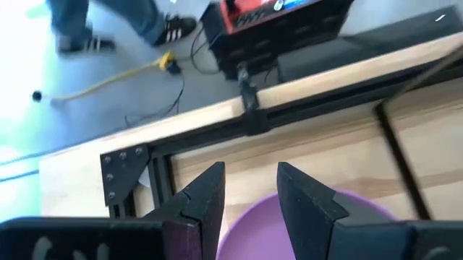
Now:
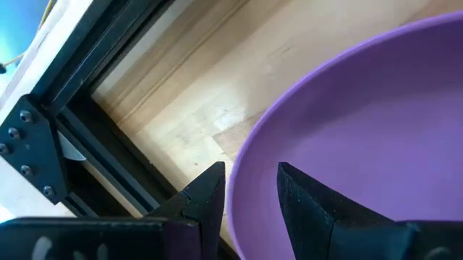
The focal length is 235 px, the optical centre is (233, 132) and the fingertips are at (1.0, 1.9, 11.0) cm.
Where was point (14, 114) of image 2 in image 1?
[132, 148]
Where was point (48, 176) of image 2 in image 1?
[119, 187]
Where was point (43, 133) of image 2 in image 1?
[139, 162]
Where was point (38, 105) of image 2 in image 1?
[148, 149]
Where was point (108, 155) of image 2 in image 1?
[166, 191]
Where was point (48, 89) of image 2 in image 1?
[158, 144]
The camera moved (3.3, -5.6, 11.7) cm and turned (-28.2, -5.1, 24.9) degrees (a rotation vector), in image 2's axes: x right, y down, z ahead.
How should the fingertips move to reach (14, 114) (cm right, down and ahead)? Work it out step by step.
In image 1: (132, 148)
Lens distortion: small
Corrected for the turn = (132, 148) rotated by (28.2, 5.1, -24.9) degrees = (143, 71)
Parallax in x = 143 - 14 = 129 px
Pixels from centre = 143 - 233 = -90 px
Depth = (focal length * move right - pixels from centre * move ahead) / parallax = (235 * 3.3 - (-90) * 11.7) / 129 = (775.5 - (-1053)) / 129 = 1828.5 / 129 = 14.2 cm
Right of the camera ~ -13.4 cm
Down from the camera ~ -1.1 cm
From the fingertips = (right, down, depth) - fingertips = (-13.4, -1.1, 14.2) - (1.0, 1.9, 11.0) = (-14.4, -3.0, 3.2) cm
Between the fingers? no
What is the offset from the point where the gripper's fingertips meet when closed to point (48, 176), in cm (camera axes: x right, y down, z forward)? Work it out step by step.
In image 1: (119, 187)
Lens distortion: small
Corrected for the turn = (119, 187) rotated by (28.2, 5.1, -24.9) degrees = (154, 109)
Parallax in x = 154 - 48 = 106 px
Pixels from centre = 154 - 233 = -79 px
Depth = (focal length * move right - pixels from centre * move ahead) / parallax = (235 * 3.3 - (-79) * 11.7) / 106 = (775.5 - (-924.3)) / 106 = 1699.8 / 106 = 16.0 cm
Right of the camera = (x - centre x) * depth / focal length = (48 - 233) * 16.0 / 235 = -12.6 cm
Down from the camera = (y - centre y) * depth / focal length = (176 - 132) * 16.0 / 235 = 3.0 cm
From the fingertips = (right, down, depth) - fingertips = (-12.6, 3.0, 16.0) - (1.0, 1.9, 11.0) = (-13.6, 1.1, 5.0) cm
Between the fingers? no
